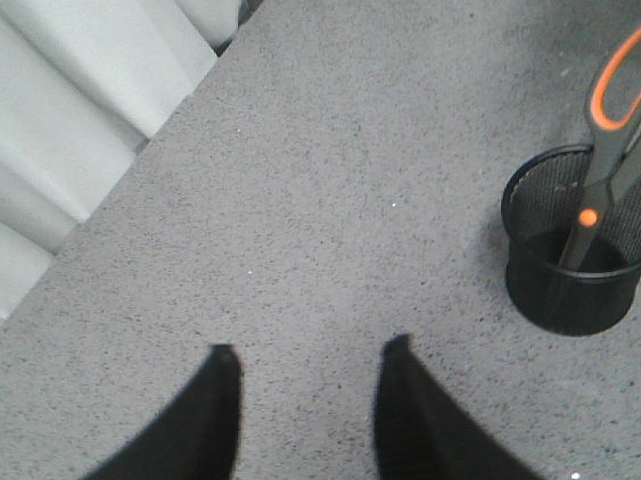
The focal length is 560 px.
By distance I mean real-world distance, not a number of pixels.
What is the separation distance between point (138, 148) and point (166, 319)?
0.693 feet

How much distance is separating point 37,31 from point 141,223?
0.612 feet

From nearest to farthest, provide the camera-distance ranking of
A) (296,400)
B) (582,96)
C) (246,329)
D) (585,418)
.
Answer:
1. (585,418)
2. (296,400)
3. (246,329)
4. (582,96)

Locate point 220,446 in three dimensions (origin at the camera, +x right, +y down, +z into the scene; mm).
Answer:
(-16, 33, 90)

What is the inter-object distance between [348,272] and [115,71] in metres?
0.294

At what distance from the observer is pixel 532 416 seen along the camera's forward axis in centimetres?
36.5

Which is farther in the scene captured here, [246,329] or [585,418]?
[246,329]

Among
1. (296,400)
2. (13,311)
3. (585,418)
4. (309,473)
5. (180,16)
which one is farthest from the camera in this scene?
(180,16)

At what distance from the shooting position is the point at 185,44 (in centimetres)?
57.6

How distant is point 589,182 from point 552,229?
71 millimetres

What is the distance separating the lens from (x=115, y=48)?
1.681ft

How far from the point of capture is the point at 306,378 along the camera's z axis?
415 millimetres

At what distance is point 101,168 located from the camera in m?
0.549

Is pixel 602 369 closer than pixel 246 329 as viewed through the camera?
Yes

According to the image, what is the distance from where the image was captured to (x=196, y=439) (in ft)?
0.254

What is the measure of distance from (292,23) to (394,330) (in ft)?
1.282

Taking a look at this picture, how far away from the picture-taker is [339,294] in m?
0.444

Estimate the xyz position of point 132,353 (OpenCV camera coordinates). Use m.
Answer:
(-0.155, 0.093, 0.463)

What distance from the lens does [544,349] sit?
0.384 m

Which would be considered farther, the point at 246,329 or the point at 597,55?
the point at 597,55

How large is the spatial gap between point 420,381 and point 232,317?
14.69 inches

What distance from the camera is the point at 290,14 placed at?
644 mm

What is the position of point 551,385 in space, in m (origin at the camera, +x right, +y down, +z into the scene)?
(0.150, 0.094, 0.372)
